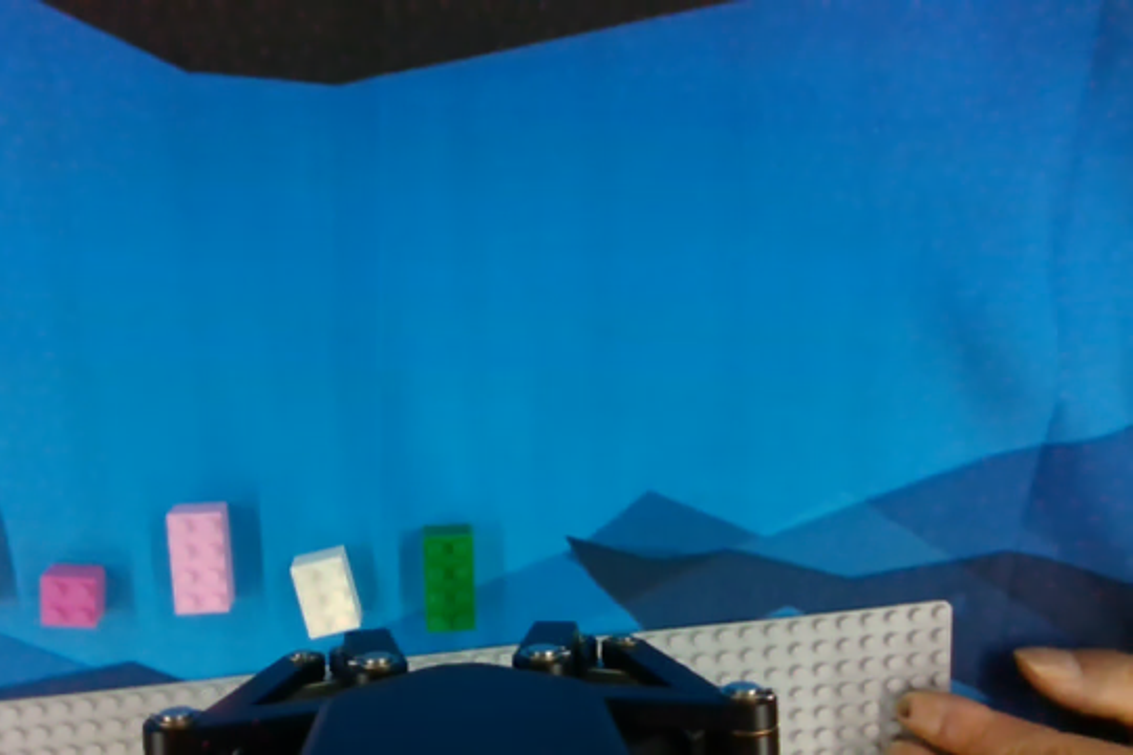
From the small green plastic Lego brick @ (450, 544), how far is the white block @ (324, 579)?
Close to 4.0 cm.

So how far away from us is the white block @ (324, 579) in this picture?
Estimated at 29.3 cm.

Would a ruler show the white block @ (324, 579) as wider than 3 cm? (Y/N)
N

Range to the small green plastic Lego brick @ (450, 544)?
It's roughly 29.3 cm from the lens.

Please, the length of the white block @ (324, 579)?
around 2.6 cm

